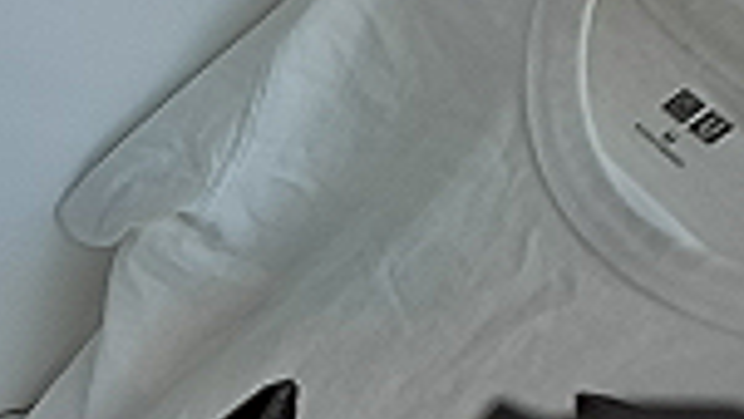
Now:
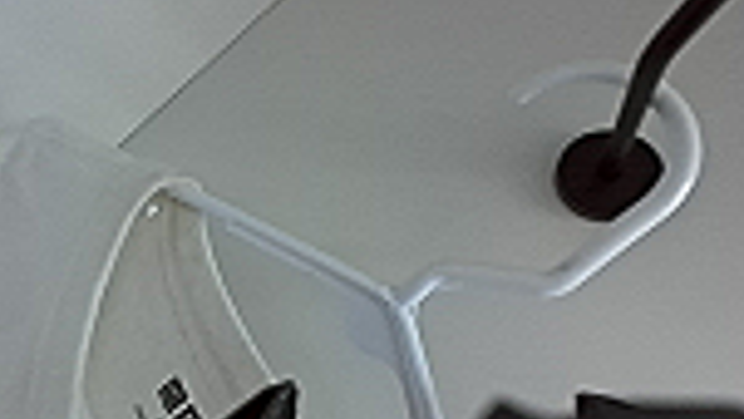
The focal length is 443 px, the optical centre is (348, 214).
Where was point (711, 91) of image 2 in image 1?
out of view
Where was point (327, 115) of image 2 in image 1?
out of view
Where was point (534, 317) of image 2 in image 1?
out of view
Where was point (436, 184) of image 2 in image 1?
out of view
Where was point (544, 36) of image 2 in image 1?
out of view
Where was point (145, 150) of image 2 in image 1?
out of view
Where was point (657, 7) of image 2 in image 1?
out of view
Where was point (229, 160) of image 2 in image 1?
out of view
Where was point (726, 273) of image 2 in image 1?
out of view
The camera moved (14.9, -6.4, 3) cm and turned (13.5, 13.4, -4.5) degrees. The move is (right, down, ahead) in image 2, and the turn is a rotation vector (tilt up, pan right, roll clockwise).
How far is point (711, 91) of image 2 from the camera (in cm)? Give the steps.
In image 1: out of view, so can't triangulate
Estimated depth ≈ 22.9 cm
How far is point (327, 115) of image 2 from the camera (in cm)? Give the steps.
In image 1: out of view, so can't triangulate
Estimated depth ≈ 30.4 cm
